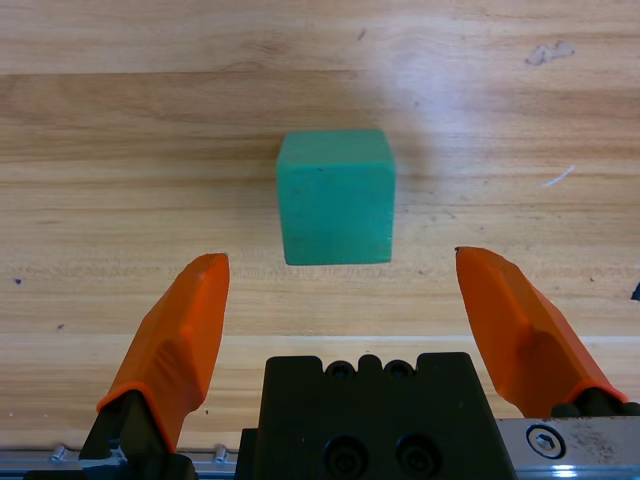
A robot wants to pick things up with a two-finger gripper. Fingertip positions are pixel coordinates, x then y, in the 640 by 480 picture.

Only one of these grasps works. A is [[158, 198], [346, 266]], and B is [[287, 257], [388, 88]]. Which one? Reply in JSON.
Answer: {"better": "B", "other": "slips"}

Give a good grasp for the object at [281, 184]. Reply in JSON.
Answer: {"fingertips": [[259, 186], [411, 182]]}

